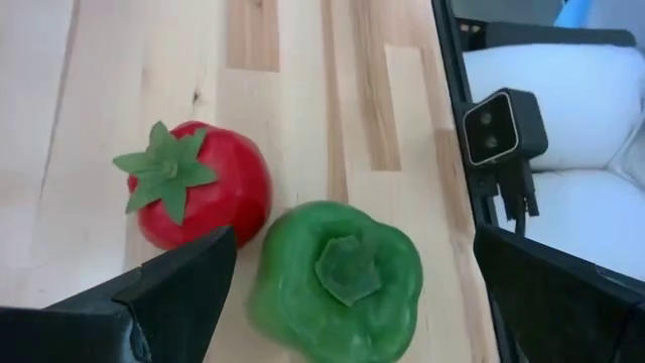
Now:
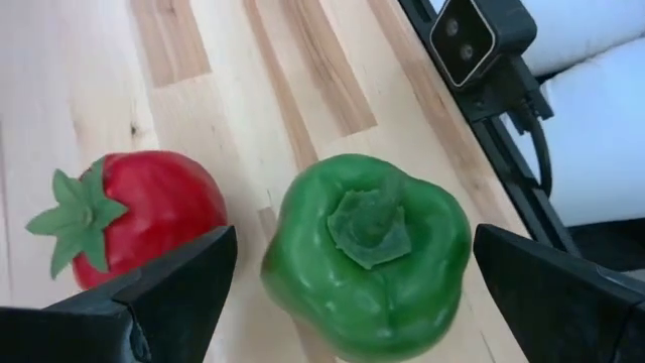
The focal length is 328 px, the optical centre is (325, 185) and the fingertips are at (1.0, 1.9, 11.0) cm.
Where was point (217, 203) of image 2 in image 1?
[269, 193]
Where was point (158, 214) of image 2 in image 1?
[233, 189]
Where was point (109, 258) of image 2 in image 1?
[185, 213]
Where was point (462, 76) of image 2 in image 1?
[479, 158]
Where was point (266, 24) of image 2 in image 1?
[337, 53]
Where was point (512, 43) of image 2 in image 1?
[528, 151]
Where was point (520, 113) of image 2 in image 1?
[512, 203]
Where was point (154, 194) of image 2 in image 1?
[233, 171]
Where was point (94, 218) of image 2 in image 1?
[179, 174]
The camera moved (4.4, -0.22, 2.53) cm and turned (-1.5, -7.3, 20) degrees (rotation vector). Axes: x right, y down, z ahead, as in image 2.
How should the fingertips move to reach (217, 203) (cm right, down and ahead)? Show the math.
Match in image 1: (269, 193)
Lens distortion: small
Corrected for the turn = (269, 193) rotated by (1.5, 7.3, -20) degrees = (315, 196)
Parallax in x = 315 - 217 = 98 px
Pixels from centre = 315 - 325 = -10 px
Depth = (focal length × move right - pixels from centre × move ahead) / parallax = (328 × 4.4 - (-10) × 2.53) / 98 = (1443.2 - (-25.3)) / 98 = 1468.5 / 98 = 15.0 cm
Right of the camera = (x - centre x) × depth / focal length = (217 - 325) × 15.0 / 328 = -4.9 cm
Down from the camera = (y - centre y) × depth / focal length = (203 - 185) × 15.0 / 328 = 0.8 cm
Offset = (right, down, depth) - fingertips = (-4.9, 0.8, 15.0) - (1.0, 1.9, 11.0) = (-5.9, -1.1, 4.0) cm
Would the fingertips close on that exact spot? no
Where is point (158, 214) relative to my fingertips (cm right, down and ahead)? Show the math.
Match in image 1: (233, 189)
Lens distortion: small
Corrected for the turn = (233, 189) rotated by (1.5, 7.3, -20) degrees = (281, 204)
Parallax in x = 281 - 158 = 123 px
Pixels from centre = 281 - 325 = -44 px
Depth = (focal length × move right - pixels from centre × move ahead) / parallax = (328 × 4.4 - (-44) × 2.53) / 123 = (1443.2 - (-111.32)) / 123 = 1554.52 / 123 = 12.6 cm
Right of the camera = (x - centre x) × depth / focal length = (158 - 325) × 12.6 / 328 = -6.4 cm
Down from the camera = (y - centre y) × depth / focal length = (214 - 185) × 12.6 / 328 = 1.1 cm
Offset = (right, down, depth) - fingertips = (-6.4, 1.1, 12.6) - (1.0, 1.9, 11.0) = (-7.4, -0.8, 1.6) cm
Would the fingertips close on that exact spot? no
